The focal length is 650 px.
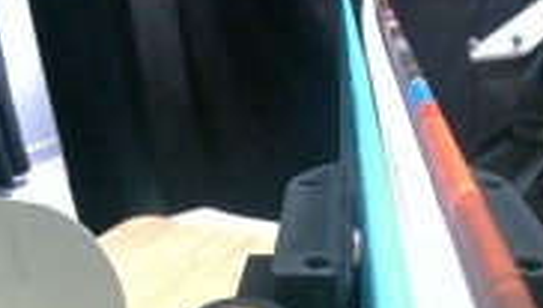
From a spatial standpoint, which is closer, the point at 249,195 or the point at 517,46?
the point at 517,46

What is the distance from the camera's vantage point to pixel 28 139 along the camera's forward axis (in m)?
2.592

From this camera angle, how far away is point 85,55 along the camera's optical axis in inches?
60.66

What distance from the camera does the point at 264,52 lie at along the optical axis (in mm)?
1502

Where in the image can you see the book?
[419, 291]

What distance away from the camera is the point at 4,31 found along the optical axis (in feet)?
8.161

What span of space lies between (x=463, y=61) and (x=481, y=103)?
0.289 ft

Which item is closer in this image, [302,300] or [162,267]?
[302,300]

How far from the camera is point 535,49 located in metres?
0.340

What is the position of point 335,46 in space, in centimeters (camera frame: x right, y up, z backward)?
(14.1, 22.7, -139.6)

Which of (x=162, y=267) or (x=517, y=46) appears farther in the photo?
(x=162, y=267)

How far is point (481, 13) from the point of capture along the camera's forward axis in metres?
1.199

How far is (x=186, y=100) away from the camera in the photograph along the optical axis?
1.646m

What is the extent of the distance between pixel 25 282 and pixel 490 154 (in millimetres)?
268

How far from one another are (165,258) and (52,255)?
1.032 feet

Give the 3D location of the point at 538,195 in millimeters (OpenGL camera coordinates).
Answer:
(138, -21, -321)

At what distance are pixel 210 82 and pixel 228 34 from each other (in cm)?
13.1

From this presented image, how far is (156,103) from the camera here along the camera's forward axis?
1633mm
